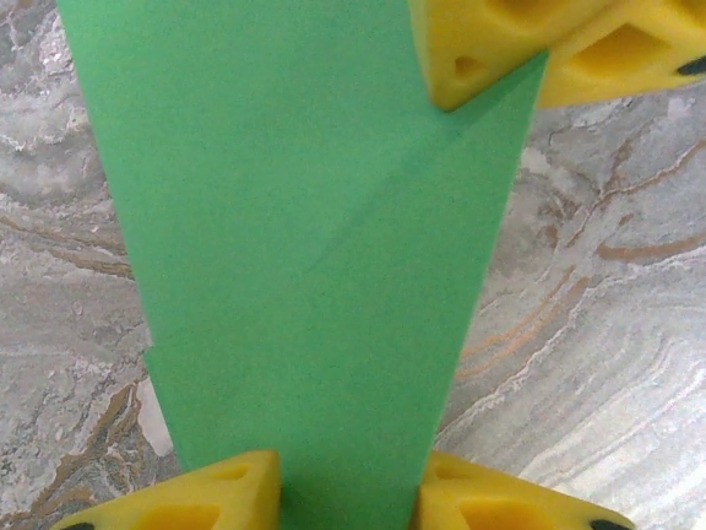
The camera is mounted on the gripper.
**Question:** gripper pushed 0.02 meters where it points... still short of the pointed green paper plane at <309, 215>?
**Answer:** Yep.

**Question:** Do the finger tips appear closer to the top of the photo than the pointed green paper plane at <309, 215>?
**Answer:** Nope.

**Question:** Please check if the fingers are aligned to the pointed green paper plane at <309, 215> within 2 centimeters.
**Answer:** Nope.

